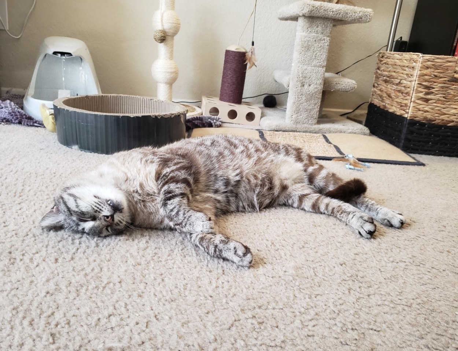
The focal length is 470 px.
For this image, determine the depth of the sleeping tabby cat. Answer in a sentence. The camera is 3.6 feet from the sleeping tabby cat.
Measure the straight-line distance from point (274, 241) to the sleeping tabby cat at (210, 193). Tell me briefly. approx 0.6 feet
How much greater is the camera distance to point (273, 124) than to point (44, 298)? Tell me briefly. Looks like 3.1 feet.
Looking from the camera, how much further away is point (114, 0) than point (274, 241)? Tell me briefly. Just about 2.9 feet.
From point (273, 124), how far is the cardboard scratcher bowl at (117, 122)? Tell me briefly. 2.2 feet
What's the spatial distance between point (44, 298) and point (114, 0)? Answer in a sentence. It comes to 4.6 feet.
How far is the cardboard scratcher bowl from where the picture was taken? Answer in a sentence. I'd estimate 4.3 feet.
